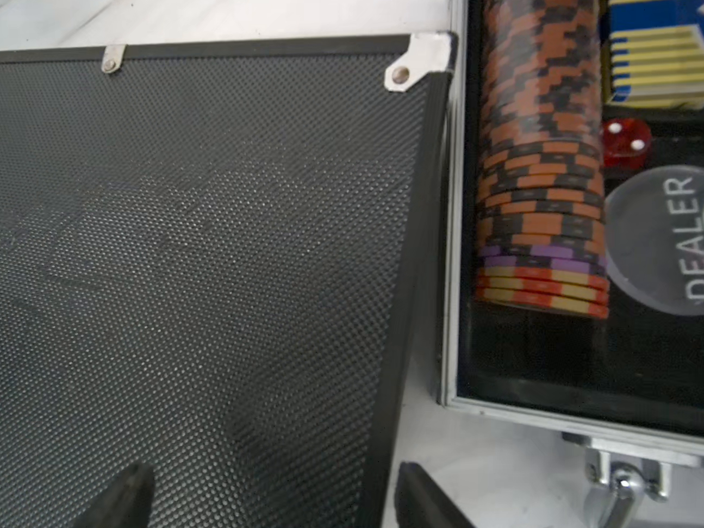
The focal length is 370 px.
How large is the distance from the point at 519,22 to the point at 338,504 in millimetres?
174

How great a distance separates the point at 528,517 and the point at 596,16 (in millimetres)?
182

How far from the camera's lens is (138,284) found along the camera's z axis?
0.13m

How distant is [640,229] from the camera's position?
6.20 inches

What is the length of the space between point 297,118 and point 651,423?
0.15m

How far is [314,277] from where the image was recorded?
0.12 m

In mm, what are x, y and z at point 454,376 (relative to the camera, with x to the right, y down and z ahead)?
(34, 37, 139)

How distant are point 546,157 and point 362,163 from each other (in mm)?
63

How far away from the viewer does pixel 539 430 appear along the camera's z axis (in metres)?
0.16

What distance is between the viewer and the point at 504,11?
0.17 meters

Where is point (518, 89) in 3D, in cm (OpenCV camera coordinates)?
(5.9, -6.0, 15.4)

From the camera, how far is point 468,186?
0.16m

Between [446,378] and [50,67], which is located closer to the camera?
[446,378]

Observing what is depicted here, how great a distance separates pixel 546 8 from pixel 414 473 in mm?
161

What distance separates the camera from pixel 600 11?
7.12 inches

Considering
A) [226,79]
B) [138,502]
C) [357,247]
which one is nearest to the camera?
[138,502]

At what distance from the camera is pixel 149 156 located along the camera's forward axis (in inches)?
5.69

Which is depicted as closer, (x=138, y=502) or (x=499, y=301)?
(x=138, y=502)

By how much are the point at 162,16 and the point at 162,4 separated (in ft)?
0.04

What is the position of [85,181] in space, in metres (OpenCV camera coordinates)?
(-0.121, -0.035, 0.146)

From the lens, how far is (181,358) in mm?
122

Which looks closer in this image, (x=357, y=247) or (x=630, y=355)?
(x=357, y=247)

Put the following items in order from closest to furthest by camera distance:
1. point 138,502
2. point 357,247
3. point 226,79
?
point 138,502 → point 357,247 → point 226,79
